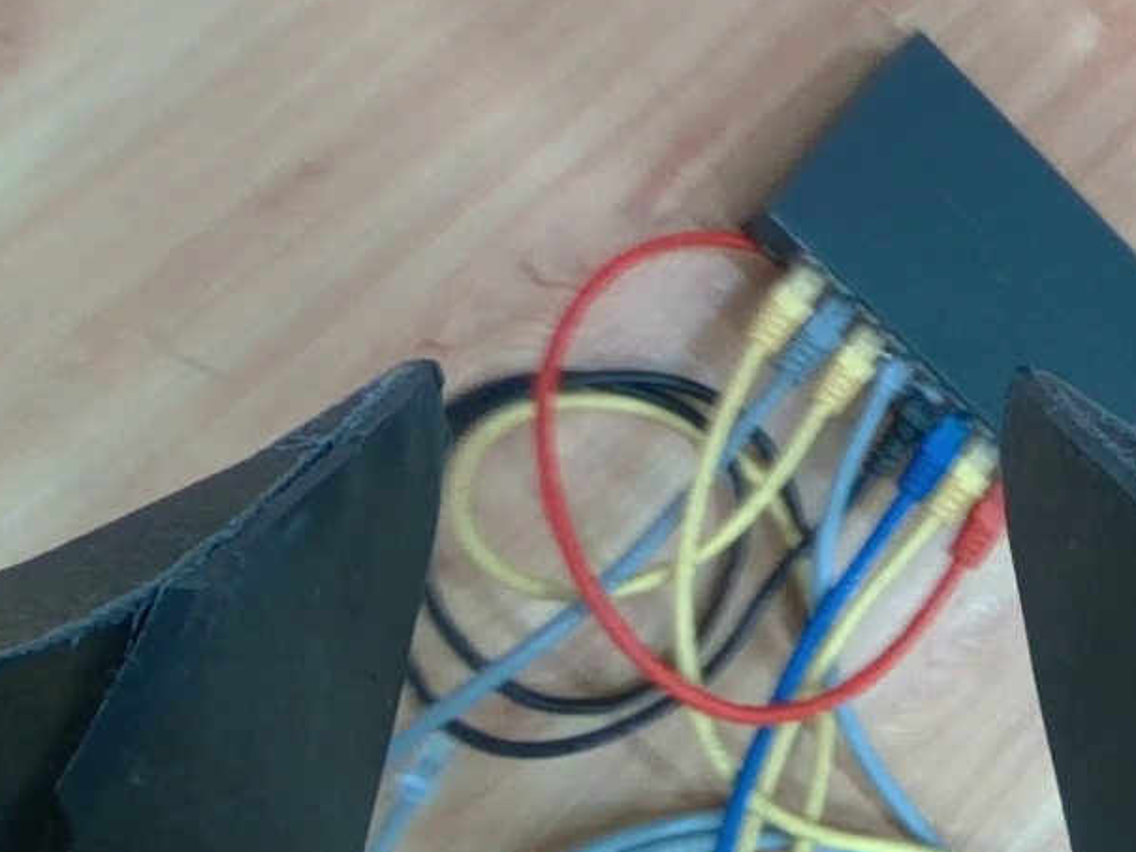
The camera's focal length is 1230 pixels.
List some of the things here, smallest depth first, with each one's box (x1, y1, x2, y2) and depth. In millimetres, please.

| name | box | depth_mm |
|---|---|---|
| black cable | [850, 387, 946, 504] | 421 |
| black cable | [406, 371, 811, 760] | 426 |
| black cable | [425, 371, 773, 717] | 426 |

